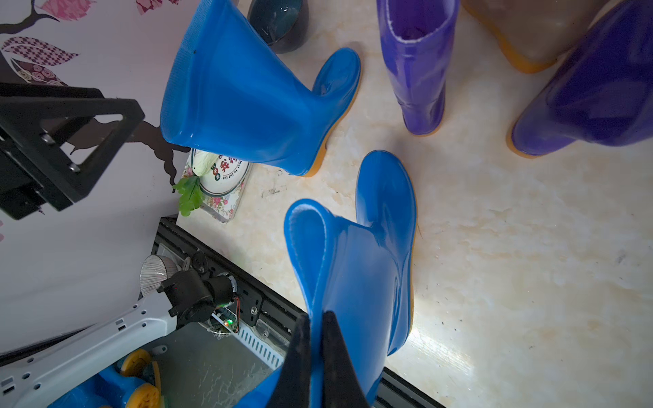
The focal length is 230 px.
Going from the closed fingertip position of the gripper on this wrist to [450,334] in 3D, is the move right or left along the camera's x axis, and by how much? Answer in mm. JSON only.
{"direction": "right", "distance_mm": 202}

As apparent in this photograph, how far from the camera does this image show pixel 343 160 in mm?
448

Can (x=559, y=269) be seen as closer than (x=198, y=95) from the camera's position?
No

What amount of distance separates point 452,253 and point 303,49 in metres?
0.481

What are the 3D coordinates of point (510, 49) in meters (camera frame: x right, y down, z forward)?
(0.279, -0.197, 0.330)

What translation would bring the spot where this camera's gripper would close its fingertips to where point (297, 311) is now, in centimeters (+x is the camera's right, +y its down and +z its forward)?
(-4.2, 16.9, 37.1)

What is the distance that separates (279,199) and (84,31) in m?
0.481

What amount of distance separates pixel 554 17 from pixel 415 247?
0.311m

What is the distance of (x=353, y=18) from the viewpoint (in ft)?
1.513

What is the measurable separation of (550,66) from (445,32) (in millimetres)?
316

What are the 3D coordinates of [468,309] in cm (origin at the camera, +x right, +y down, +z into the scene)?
(22.6, 15.9, 34.3)

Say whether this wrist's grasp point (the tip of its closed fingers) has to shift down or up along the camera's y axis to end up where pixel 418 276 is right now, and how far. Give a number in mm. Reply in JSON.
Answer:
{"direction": "down", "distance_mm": 72}

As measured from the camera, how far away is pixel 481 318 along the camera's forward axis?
33.5 centimetres

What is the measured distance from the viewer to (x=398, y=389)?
37.5 centimetres

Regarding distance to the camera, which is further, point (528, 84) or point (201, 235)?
point (201, 235)

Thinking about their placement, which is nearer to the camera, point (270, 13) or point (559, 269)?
point (559, 269)

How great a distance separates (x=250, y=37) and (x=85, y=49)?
0.428 meters

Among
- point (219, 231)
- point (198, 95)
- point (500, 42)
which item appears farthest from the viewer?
point (219, 231)

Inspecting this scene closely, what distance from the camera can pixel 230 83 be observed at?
10.63 inches

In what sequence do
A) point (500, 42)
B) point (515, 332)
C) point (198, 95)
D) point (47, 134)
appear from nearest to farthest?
point (47, 134)
point (198, 95)
point (515, 332)
point (500, 42)

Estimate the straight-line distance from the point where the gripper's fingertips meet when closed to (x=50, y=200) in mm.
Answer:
206

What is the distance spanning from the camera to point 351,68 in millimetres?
404

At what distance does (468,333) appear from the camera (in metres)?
0.340

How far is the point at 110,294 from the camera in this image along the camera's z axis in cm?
65.6

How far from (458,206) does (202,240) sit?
583 mm

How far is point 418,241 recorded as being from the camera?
0.380m

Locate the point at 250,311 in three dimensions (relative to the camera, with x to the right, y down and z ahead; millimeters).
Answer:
(-150, 238, 508)
